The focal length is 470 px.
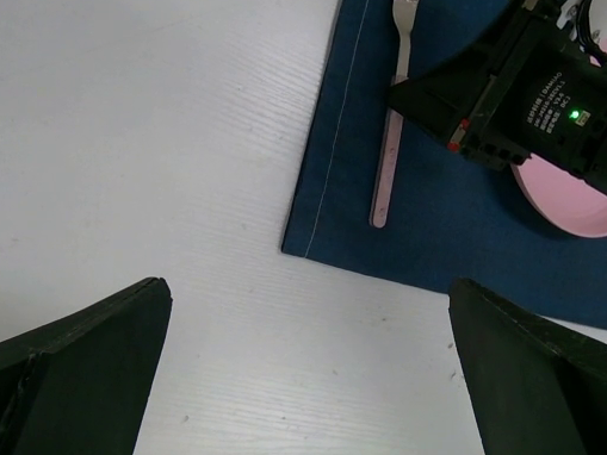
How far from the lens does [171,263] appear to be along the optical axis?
12.44 inches

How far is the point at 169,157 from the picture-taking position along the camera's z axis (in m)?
0.312

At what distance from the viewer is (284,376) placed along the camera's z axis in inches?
13.61

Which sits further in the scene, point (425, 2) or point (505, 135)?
point (425, 2)

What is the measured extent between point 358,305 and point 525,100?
0.188m

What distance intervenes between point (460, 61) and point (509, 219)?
0.544ft

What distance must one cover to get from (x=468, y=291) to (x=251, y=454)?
10.71 inches

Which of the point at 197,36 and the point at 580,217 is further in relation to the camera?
the point at 580,217

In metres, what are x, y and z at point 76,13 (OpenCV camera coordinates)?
(-0.137, -0.130, 0.290)

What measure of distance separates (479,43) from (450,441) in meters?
0.323

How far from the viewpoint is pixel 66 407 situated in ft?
0.302

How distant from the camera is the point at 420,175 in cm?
37.0

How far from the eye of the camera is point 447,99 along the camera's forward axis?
306mm

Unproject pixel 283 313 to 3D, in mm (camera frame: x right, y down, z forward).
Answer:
(-14, 63, 342)

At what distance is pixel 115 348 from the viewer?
113mm

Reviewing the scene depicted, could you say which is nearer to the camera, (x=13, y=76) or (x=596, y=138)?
(x=596, y=138)

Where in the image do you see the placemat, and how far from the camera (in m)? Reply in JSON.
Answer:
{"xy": [443, 230], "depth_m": 0.380}

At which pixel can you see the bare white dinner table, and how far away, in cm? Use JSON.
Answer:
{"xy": [121, 123], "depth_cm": 30.2}

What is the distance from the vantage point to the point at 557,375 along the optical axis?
0.079m
